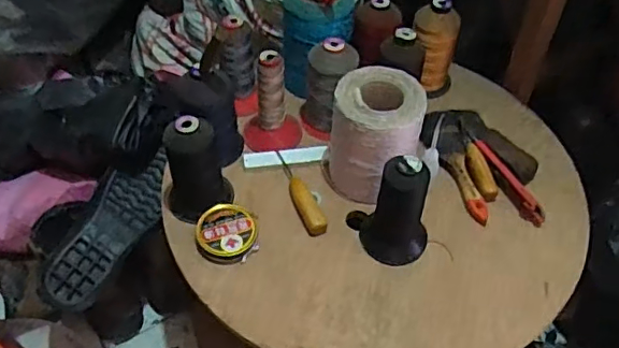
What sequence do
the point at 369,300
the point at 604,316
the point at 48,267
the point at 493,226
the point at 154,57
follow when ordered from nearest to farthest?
1. the point at 369,300
2. the point at 493,226
3. the point at 48,267
4. the point at 604,316
5. the point at 154,57

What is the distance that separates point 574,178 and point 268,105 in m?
0.400

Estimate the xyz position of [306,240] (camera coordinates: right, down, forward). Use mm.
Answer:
(-3, 78, 705)

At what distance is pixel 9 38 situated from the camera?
0.970 metres

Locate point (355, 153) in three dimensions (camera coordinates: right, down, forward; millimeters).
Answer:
(53, -24, 700)

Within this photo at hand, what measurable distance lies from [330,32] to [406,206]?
264 millimetres

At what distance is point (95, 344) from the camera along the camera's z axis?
948 millimetres

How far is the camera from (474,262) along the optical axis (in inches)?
27.38

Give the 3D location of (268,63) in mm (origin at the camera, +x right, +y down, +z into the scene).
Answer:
(-51, -135, 732)

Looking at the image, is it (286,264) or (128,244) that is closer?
(286,264)

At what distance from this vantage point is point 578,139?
102.1cm

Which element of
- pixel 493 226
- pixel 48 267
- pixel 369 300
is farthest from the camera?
pixel 48 267

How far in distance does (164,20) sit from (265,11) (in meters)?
0.300

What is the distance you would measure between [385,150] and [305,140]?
0.563 ft

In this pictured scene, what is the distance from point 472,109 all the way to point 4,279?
77.8 centimetres

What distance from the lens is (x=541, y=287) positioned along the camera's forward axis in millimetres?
673

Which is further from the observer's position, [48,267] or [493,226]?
[48,267]

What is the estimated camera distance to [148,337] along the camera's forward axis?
961 millimetres

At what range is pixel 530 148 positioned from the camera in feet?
2.622

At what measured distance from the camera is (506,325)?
0.641m

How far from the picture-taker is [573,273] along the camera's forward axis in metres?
0.683

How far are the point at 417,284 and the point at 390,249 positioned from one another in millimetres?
48

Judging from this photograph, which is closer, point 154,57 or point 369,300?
point 369,300
